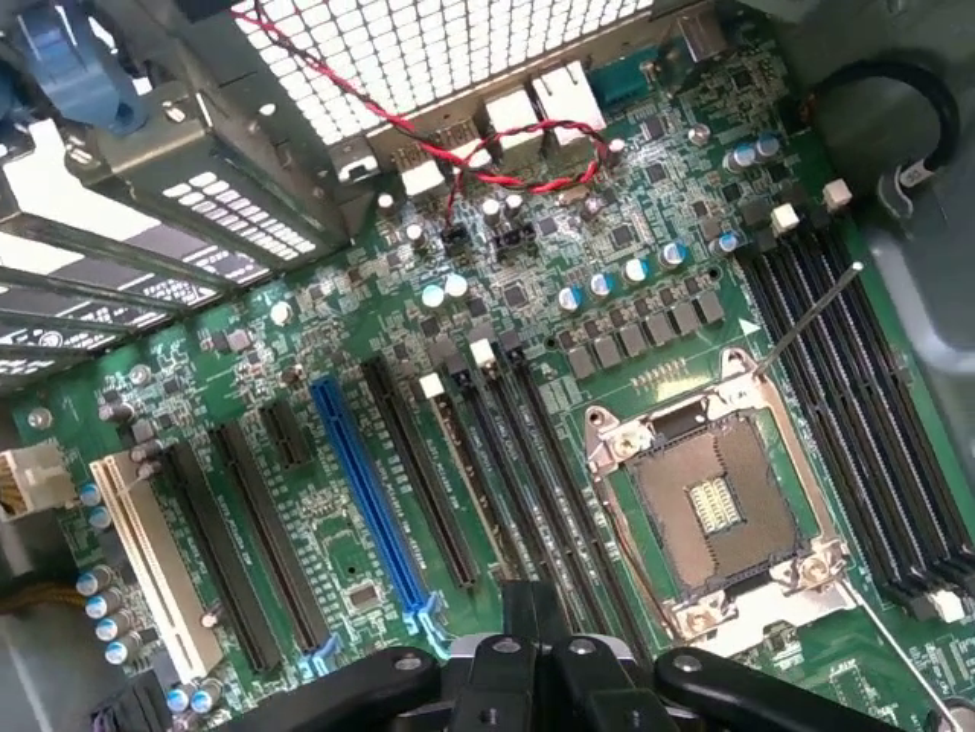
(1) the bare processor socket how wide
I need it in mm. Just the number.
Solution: 48
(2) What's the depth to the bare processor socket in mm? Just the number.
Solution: 226
